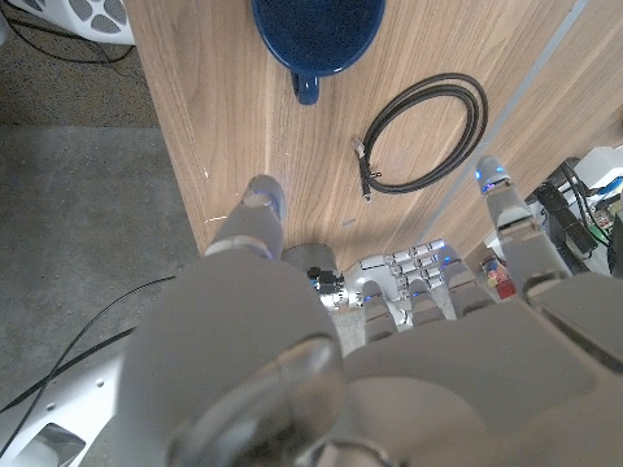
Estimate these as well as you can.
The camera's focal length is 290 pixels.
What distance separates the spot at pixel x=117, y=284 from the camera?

0.987 meters

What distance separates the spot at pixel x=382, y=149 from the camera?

0.425 meters

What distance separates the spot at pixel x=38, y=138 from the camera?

1.278 meters

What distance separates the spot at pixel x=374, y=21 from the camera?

0.189 meters

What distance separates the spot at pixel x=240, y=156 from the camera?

0.385 meters

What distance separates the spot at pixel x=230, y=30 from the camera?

0.276 meters

